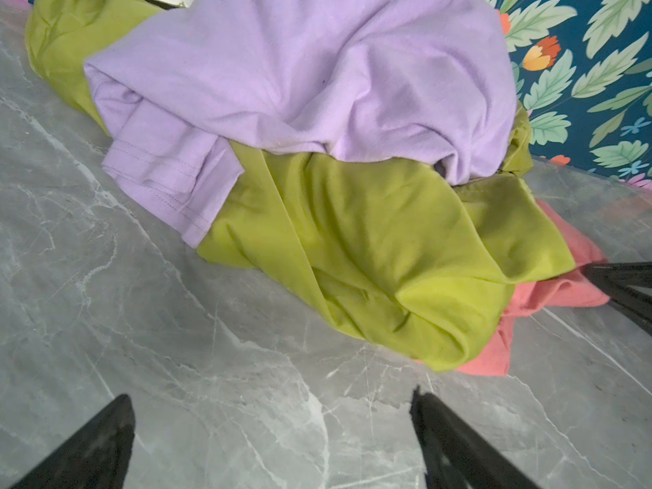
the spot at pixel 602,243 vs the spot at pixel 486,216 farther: the spot at pixel 602,243
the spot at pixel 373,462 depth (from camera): 205 mm
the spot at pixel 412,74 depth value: 213 mm
